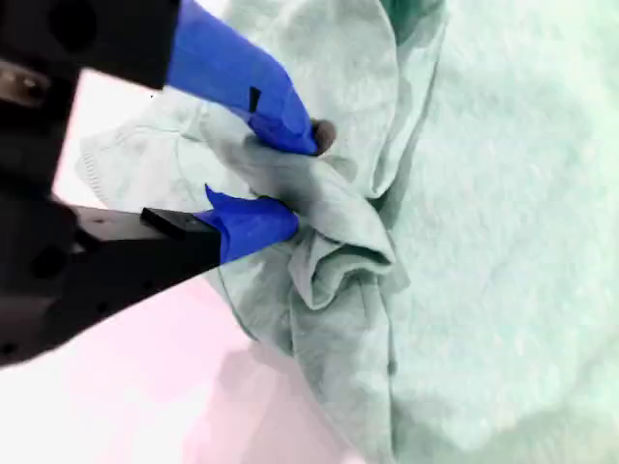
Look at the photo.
Input: Which lies at the greater depth: point (198, 423) or point (315, 414)?
1: point (198, 423) 2: point (315, 414)
Output: 1
Input: Is the separation between point (270, 438) and the camera under 400 millimetres?
1: Yes 2: No
Output: 1
Input: So how far away from us is point (319, 447) in this picture?
1: 74 millimetres 2: 150 millimetres
Output: 2
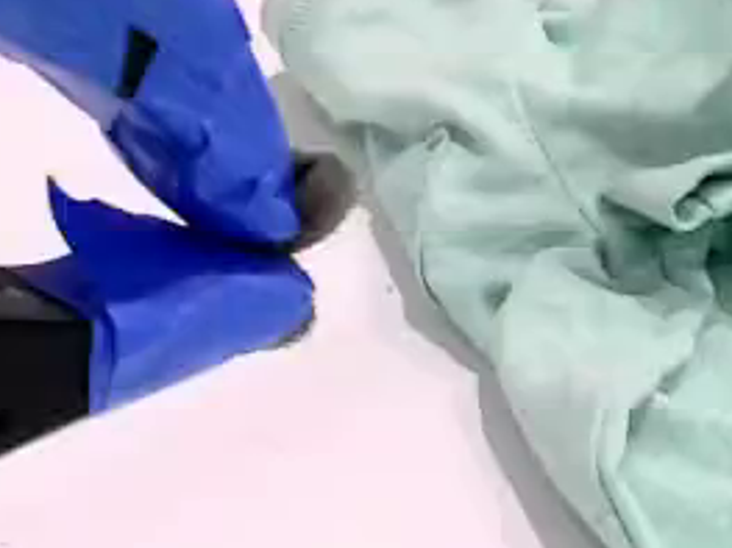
Input: Which lies at the greater depth: point (332, 538) or point (263, 379)?
1: point (332, 538) 2: point (263, 379)
Output: 2
Input: Is the separation between point (688, 388) and the camera under 390 millimetres?
1: No 2: Yes
Output: 2
Input: So how far away from us is point (212, 490) in this picture?
1: 173 millimetres 2: 102 millimetres
Output: 1
